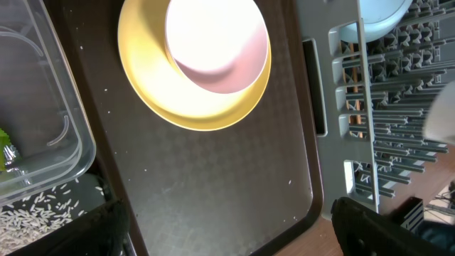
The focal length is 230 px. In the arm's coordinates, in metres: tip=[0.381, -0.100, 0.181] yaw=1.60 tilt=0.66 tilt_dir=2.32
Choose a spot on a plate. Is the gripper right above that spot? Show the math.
Plate: at (192, 107)
Spot straight below the gripper: (143, 151)
Error right in the picture ~ 0.054 m
Error up in the picture ~ 0.050 m
Picture right, in the arm's axes = (cos(yaw), sin(yaw)) = (cos(1.60), sin(1.60)) = (-0.029, 1.000)
Picture up, in the arm's axes = (-sin(yaw), cos(yaw)) = (-1.000, -0.029)
Move = error right * picture right + error up * picture up = 0.054 * (-0.029, 1.000) + 0.050 * (-1.000, -0.029) = (-0.052, 0.053) m
Goal = tip + move = (0.381, -0.100) + (-0.052, 0.053) = (0.329, -0.047) m
Length of the move = sqrt((-0.052)**2 + 0.053**2) = 0.074 m
Lined up (within 0.02 m)? 0.074 >= 0.02, so no
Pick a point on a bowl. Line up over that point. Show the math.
Bowl: at (216, 43)
Spot straight below the gripper: (143, 151)
Error right in the picture ~ 0.084 m
Error up in the picture ~ 0.131 m
Picture right, in the arm's axes = (cos(yaw), sin(yaw)) = (cos(1.60), sin(1.60)) = (-0.029, 1.000)
Picture up, in the arm's axes = (-sin(yaw), cos(yaw)) = (-1.000, -0.029)
Move = error right * picture right + error up * picture up = 0.084 * (-0.029, 1.000) + 0.131 * (-1.000, -0.029) = (-0.133, 0.080) m
Goal = tip + move = (0.381, -0.100) + (-0.133, 0.080) = (0.248, -0.020) m
Length of the move = sqrt((-0.133)**2 + 0.080**2) = 0.155 m
Already lined up (within 0.02 m)? 0.155 >= 0.02, so no
